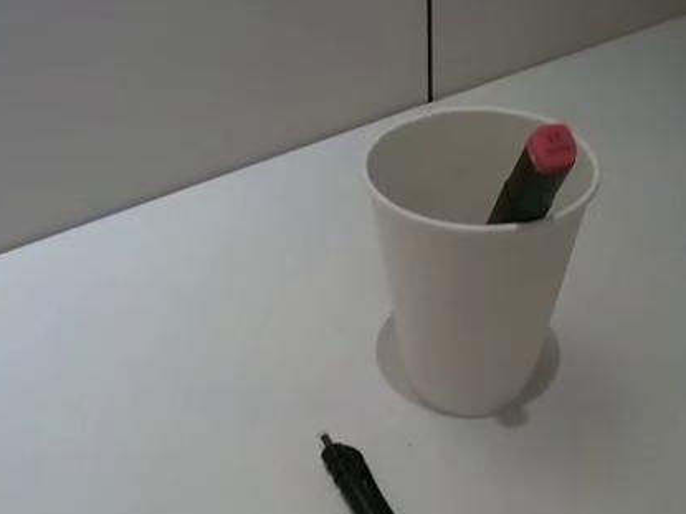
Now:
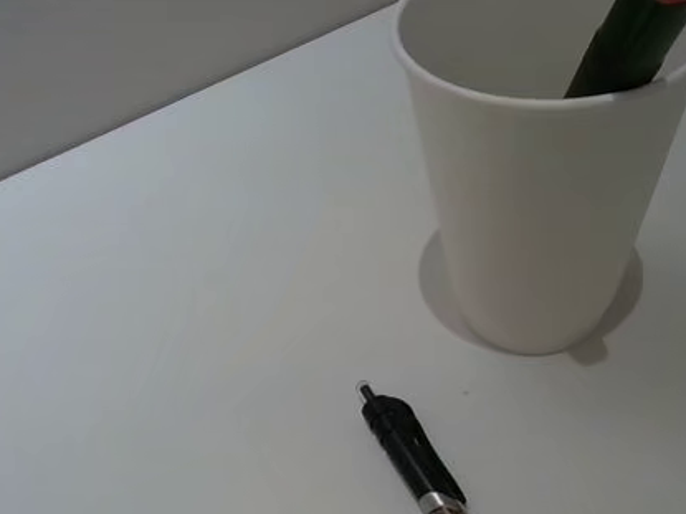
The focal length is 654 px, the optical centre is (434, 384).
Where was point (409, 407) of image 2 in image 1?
[360, 454]
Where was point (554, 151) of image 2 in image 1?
[477, 259]
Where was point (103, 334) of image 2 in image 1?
[100, 385]
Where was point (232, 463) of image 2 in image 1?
[208, 496]
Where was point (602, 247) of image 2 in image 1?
[517, 331]
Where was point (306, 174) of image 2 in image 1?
[283, 260]
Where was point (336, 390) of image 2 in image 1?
[300, 439]
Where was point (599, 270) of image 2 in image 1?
[516, 349]
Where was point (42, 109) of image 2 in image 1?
[56, 193]
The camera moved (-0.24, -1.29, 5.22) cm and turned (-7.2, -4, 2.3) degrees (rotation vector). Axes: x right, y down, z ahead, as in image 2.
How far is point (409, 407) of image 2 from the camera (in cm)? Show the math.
Same point in image 1: (360, 454)
Lens distortion: small
With the camera's turn undone = (360, 454) rotated by (7.2, 4, -2.3) degrees = (407, 373)
Parallax in y = 373 - 407 = -34 px
Pixels from centre = 373 - 384 = -11 px
Depth = (focal length · move down - pixels from centre · move ahead) / parallax = (654 · (-1.29) - (-11) · 5.22) / (-34) = (-843.66 - (-57.42)) / (-34) = -786.24 / (-34) = 23.1 cm
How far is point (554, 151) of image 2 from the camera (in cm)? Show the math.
Same point in image 1: (477, 259)
Lens distortion: small
With the camera's turn undone = (477, 259) rotated by (7.2, 4, -2.3) degrees = (518, 167)
Parallax in x = 518 - 554 = -36 px
Pixels from centre = 518 - 434 = 84 px
Depth = (focal length · move right - pixels from centre · move ahead) / parallax = (654 · (-0.24) - 84 · 5.22) / (-36) = (-156.96 - 438.48) / (-36) = -595.44 / (-36) = 16.5 cm
